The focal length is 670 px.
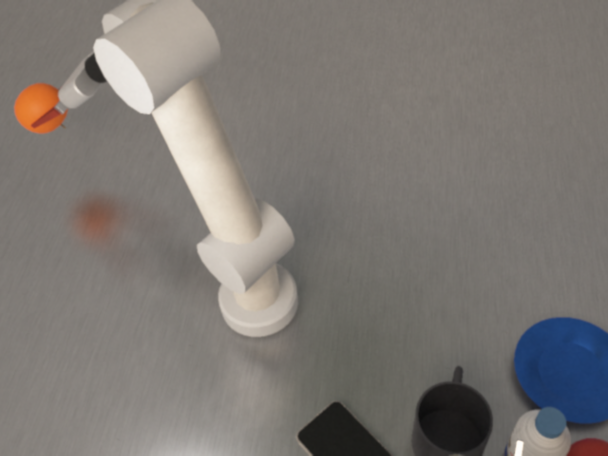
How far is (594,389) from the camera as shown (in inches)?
34.24

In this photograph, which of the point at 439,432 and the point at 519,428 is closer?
the point at 519,428

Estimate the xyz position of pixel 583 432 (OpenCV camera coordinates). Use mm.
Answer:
(353, 258, 840)

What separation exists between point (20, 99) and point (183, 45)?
1.649ft

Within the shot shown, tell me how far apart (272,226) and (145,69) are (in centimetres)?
27.7

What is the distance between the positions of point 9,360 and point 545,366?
0.747m

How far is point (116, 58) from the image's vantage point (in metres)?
0.655

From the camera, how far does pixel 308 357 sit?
0.932 meters

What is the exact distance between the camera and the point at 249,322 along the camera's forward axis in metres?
0.933

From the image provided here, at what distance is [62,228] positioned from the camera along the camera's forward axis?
3.633ft

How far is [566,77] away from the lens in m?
1.245

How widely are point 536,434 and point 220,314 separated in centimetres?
46.7

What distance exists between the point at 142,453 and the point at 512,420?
0.477m

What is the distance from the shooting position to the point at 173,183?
45.30 inches

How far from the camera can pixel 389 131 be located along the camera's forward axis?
1.191 metres

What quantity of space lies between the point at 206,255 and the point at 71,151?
493 millimetres

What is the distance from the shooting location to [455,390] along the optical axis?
818mm

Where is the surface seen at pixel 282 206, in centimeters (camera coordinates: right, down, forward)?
(-3.5, -3.5, 110.2)

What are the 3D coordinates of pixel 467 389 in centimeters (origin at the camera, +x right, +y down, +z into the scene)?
(19.7, 19.5, 80.4)
